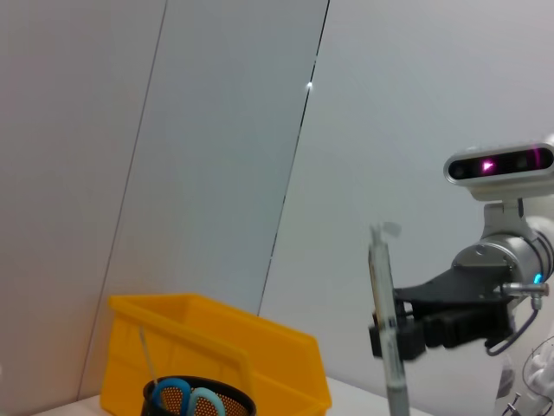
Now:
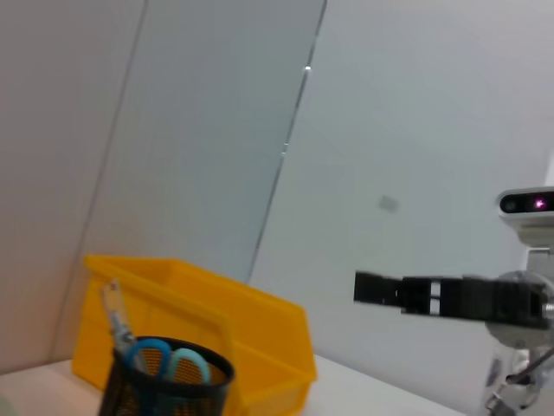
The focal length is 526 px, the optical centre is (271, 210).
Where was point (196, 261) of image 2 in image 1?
[211, 292]
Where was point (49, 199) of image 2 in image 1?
[75, 247]
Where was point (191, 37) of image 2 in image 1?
[200, 85]
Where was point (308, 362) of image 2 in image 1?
[323, 390]
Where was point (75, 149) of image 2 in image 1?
[98, 199]
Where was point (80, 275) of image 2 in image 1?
[104, 314]
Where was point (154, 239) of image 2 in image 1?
[171, 275]
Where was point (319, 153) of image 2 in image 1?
[324, 182]
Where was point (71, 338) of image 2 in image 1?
[97, 374]
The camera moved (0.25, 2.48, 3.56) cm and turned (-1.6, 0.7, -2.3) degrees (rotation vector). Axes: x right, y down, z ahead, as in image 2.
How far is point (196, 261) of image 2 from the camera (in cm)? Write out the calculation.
In image 1: (211, 292)
Lens distortion: small
Without the rotation = (211, 292) rotated by (1.6, -0.7, 2.3) degrees = (202, 275)
Disparity in y = 275 - 261 = 14 px
Pixels from centre = 275 - 210 = 65 px
Depth = (focal length * move down - pixels from centre * move ahead) / disparity = (526 * 2.48 - 65 * 3.56) / 14 = (1304.48 - 231.4) / 14 = 1073.08 / 14 = 76.6 cm
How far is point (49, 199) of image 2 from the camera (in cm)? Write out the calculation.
In image 1: (75, 247)
Lens distortion: small
Without the rotation = (75, 247) rotated by (1.6, -0.7, 2.3) degrees = (67, 224)
Disparity in y = 224 - 199 = 25 px
Pixels from centre = 224 - 210 = 14 px
Depth = (focal length * move down - pixels from centre * move ahead) / disparity = (526 * 2.48 - 14 * 3.56) / 25 = (1304.48 - 49.84) / 25 = 1254.64 / 25 = 50.2 cm
